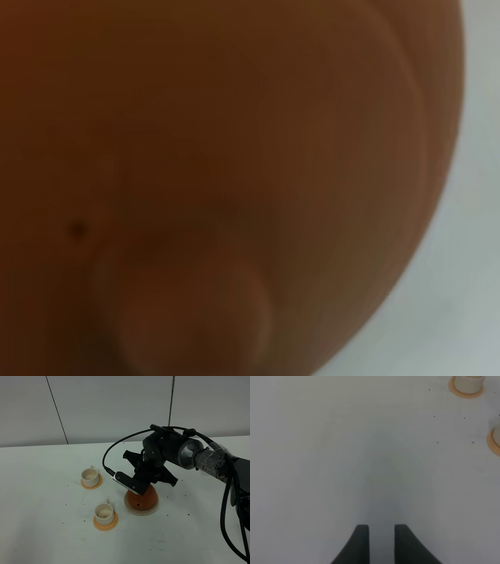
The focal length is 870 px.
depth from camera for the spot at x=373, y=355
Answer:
9.0 inches.
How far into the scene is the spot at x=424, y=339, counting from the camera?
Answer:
9.2 inches.
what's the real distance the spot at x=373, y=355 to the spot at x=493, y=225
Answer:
1.8 inches.
